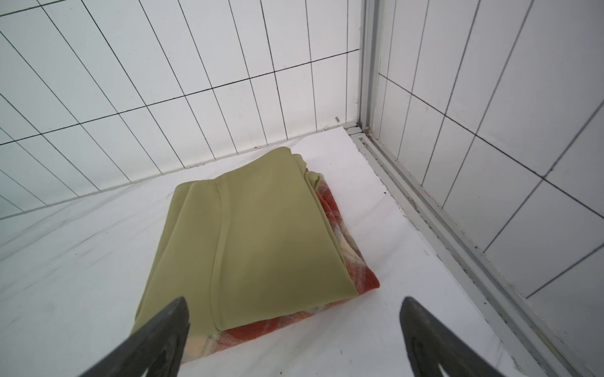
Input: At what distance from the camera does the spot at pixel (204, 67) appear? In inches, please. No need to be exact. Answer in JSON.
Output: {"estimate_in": 16}
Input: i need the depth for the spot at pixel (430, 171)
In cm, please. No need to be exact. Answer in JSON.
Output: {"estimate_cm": 37}
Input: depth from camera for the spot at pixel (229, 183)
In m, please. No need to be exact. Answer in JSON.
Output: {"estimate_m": 0.34}
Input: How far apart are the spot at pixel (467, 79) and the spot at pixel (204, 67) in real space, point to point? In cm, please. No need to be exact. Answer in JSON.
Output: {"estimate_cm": 42}
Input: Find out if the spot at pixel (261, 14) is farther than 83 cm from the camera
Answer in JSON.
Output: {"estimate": false}
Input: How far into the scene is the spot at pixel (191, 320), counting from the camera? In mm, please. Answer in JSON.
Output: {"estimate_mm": 218}
